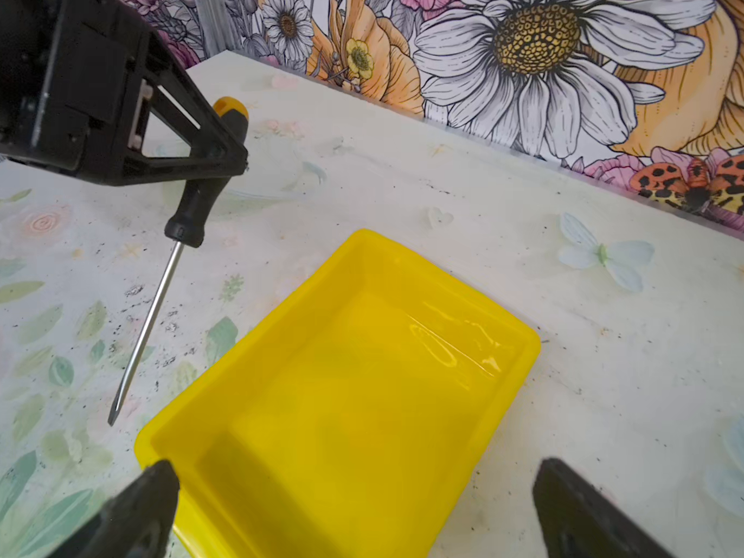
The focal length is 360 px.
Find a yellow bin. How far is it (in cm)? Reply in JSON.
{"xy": [353, 405], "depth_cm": 31.6}
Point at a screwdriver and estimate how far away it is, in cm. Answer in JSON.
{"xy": [191, 212], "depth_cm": 20.8}
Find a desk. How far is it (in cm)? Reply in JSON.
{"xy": [635, 377], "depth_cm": 33.3}
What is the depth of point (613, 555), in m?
0.06
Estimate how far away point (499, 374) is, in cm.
31.6
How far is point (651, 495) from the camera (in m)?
0.28
